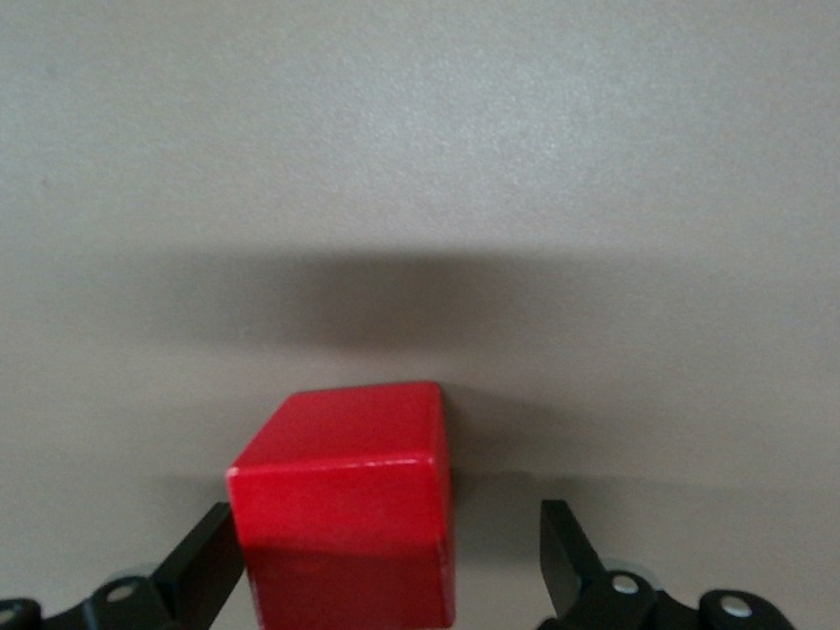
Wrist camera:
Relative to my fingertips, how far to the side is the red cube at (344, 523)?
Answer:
0.8 cm to the left
